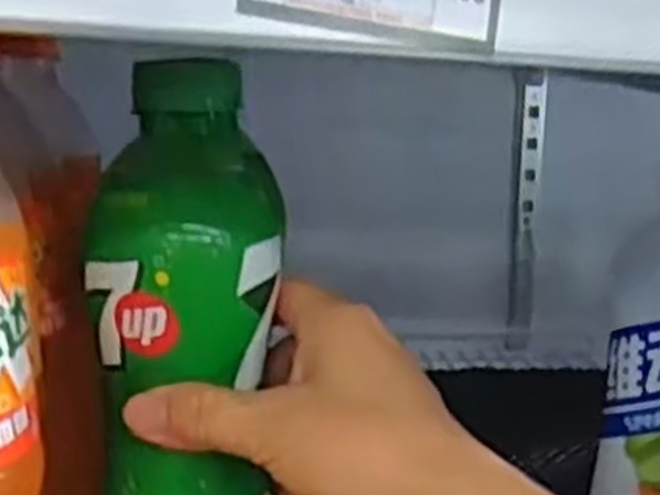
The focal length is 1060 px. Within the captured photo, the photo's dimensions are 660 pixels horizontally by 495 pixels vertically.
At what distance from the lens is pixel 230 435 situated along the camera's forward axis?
0.360 m

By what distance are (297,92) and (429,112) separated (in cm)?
9.9

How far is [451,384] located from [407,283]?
9.1cm

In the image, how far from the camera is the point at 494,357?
0.836 m

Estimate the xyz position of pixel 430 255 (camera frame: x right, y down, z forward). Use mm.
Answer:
(81, 6, 846)

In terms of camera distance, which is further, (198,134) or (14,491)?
(198,134)

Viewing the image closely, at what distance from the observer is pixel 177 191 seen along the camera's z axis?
37.9 cm

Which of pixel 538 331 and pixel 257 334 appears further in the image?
pixel 538 331

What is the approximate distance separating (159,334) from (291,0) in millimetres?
148

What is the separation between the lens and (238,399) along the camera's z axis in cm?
36.3

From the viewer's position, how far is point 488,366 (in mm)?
808

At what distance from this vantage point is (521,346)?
0.854 m

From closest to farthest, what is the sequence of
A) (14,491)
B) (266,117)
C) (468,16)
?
(468,16) → (14,491) → (266,117)

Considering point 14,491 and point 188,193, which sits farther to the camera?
point 188,193

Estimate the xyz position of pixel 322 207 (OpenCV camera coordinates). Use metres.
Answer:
(-0.004, -0.030, 0.834)

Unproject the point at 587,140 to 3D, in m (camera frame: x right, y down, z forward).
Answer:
(0.205, -0.086, 0.834)

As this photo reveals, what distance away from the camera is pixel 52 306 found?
43.0 centimetres

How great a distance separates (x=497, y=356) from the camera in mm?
839

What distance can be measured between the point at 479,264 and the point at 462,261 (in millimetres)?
14

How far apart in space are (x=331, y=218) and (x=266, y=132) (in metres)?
0.082

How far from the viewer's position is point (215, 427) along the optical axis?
0.363 metres

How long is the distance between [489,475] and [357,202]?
533 mm

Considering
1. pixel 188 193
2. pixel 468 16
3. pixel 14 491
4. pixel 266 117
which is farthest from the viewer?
pixel 266 117
